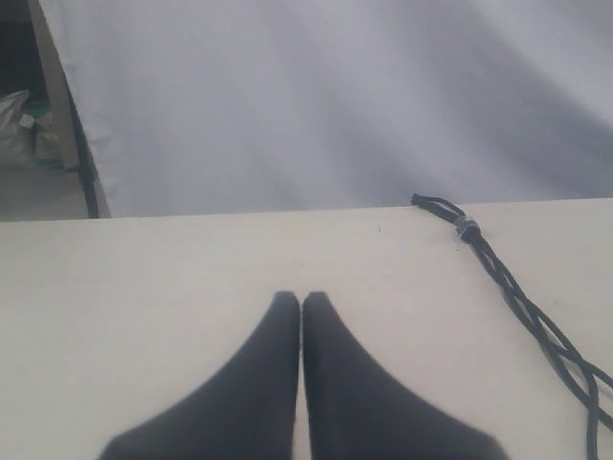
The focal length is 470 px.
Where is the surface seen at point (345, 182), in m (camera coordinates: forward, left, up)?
(0.822, -0.070, 0.046)

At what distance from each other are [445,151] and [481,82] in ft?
0.411

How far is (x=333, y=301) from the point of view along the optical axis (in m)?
0.480

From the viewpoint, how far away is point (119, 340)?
1.410ft

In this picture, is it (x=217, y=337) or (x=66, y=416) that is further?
(x=217, y=337)

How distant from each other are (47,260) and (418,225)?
1.487 feet

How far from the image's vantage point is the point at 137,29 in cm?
65.8

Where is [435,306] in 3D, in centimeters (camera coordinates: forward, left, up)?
(47.6, -13.1, -9.8)

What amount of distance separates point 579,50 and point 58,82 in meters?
0.842

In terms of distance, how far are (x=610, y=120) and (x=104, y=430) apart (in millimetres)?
897

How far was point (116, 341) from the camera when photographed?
42.9cm

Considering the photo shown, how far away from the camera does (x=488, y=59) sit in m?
0.776

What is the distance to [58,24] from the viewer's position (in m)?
0.641

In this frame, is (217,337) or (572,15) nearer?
(217,337)

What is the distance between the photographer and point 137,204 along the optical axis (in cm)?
78.0

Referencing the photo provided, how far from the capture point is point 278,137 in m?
0.765

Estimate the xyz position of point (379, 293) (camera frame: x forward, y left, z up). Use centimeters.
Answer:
(49.2, -7.8, -8.9)

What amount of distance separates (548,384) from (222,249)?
36.2 centimetres

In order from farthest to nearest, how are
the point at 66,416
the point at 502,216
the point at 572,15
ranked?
the point at 572,15 → the point at 502,216 → the point at 66,416

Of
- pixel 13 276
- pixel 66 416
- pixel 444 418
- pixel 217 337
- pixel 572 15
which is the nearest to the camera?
pixel 444 418

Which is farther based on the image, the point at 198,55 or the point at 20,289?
the point at 198,55

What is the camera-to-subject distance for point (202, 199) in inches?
31.03

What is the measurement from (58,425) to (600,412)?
409 mm
